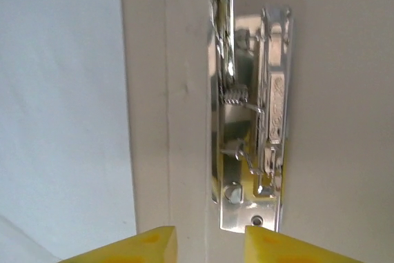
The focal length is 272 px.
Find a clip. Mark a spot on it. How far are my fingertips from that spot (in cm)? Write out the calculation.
Where the fingertips would meet: pixel (209, 241), depth ≈ 9.3 cm
Clip: pixel (255, 125), depth ≈ 12.4 cm
Forward = object depth - fingertip depth = 12.4 - 9.3 = 3.1 cm
Right of the fingertips ≈ 2.1 cm
Down from the fingertips ≈ -4.1 cm
Distance = sqrt(forward^2 + right^2 + down^2) = sqrt(3.1^2 + 2.1^2 + (-4.1)^2) = 5.6 cm
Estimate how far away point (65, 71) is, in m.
0.132
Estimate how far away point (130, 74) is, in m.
0.128
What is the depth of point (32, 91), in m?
0.137
